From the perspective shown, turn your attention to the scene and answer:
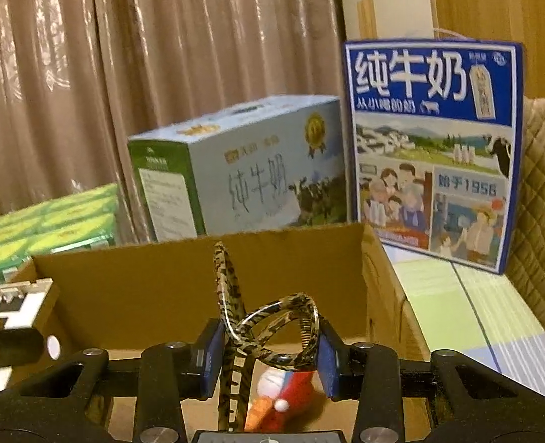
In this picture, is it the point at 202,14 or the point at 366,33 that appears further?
the point at 202,14

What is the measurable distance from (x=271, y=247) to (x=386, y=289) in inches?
4.41

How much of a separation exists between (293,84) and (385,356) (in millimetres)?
1308

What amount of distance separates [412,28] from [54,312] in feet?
2.172

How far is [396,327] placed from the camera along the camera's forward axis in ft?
0.693

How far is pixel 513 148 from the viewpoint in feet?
1.137

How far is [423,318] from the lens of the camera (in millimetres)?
372

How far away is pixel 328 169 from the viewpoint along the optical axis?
52.4 centimetres

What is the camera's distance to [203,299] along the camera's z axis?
339mm

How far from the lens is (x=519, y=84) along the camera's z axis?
12.37 inches

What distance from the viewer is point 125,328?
0.360 m

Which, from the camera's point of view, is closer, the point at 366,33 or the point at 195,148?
the point at 195,148

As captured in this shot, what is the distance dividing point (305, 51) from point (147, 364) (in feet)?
4.468

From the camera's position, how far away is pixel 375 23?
0.752 metres

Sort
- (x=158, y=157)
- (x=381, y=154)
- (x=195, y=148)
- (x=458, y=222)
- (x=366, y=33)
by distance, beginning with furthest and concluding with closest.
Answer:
(x=366, y=33) → (x=381, y=154) → (x=458, y=222) → (x=158, y=157) → (x=195, y=148)

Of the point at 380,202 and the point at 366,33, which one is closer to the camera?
the point at 380,202

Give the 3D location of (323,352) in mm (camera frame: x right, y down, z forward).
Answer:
(16, 40, 110)

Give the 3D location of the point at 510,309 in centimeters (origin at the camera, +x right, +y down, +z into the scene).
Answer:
(26.9, 9.6, 35.4)

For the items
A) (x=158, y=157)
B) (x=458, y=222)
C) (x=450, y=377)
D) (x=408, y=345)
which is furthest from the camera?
(x=458, y=222)

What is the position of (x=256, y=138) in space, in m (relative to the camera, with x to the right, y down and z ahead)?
(-0.018, -0.091, 0.404)

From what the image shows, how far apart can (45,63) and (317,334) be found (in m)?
1.616

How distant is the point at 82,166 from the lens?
1429 mm

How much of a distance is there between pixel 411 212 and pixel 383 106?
142 mm
